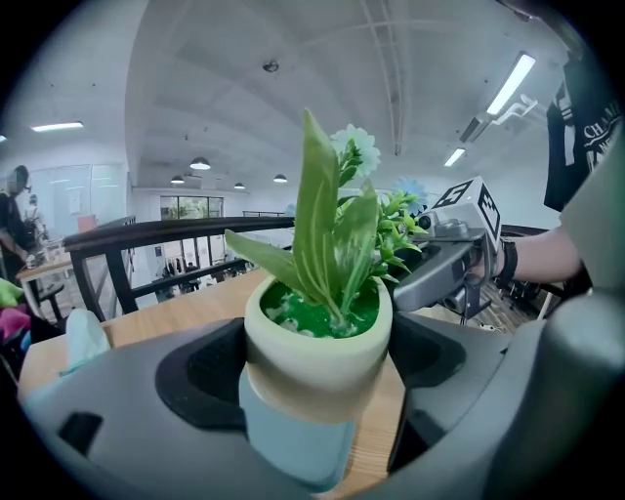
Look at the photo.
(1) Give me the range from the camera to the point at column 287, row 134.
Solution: 385.0 centimetres
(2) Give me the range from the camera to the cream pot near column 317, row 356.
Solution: 5.8 centimetres
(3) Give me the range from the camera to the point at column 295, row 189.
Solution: 588.1 centimetres
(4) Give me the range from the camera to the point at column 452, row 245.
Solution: 11.2 centimetres
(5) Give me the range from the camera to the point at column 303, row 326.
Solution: 7.7 centimetres
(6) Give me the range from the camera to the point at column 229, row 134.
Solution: 334.6 centimetres
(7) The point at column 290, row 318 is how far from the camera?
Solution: 8.1 centimetres
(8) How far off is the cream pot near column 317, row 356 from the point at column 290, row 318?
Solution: 2.9 centimetres
